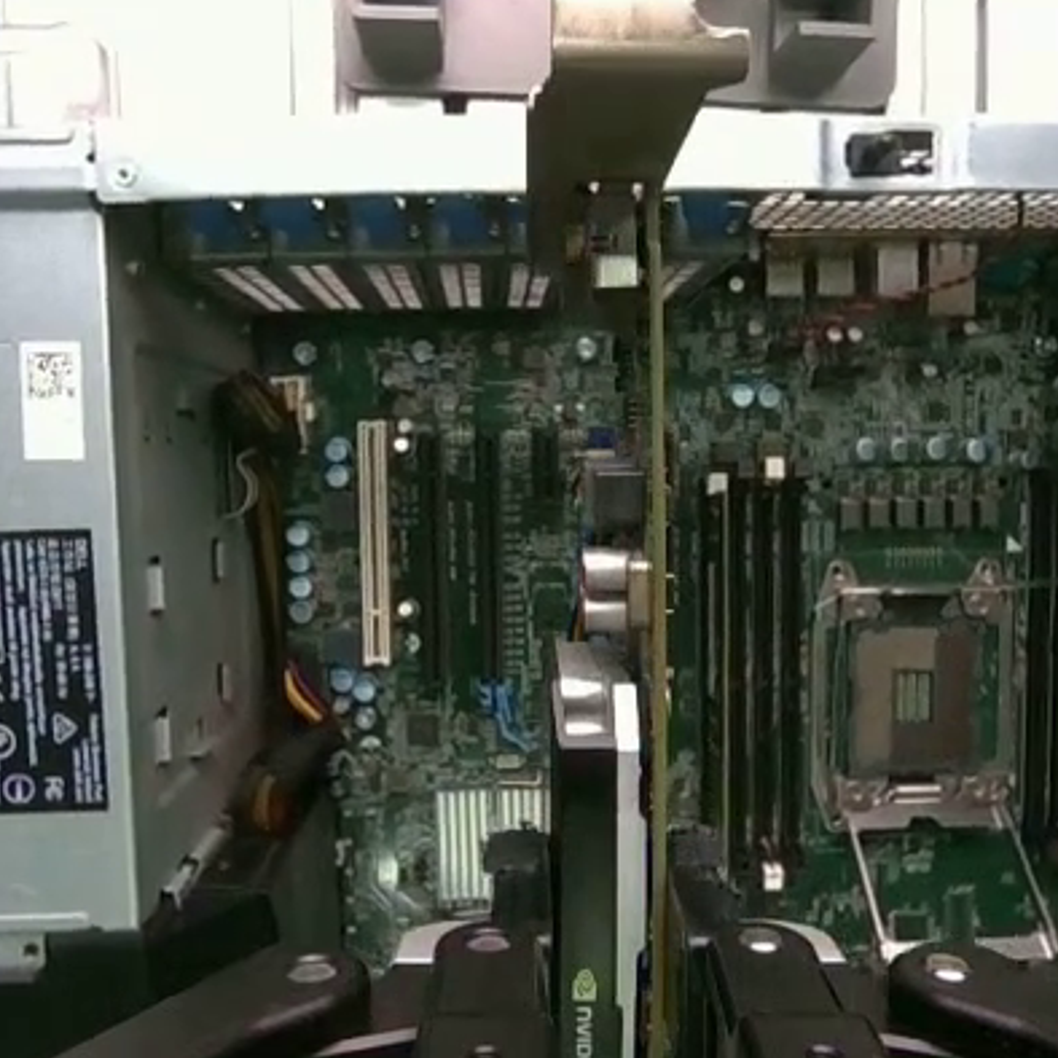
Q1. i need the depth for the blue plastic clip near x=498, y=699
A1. 38.1cm.

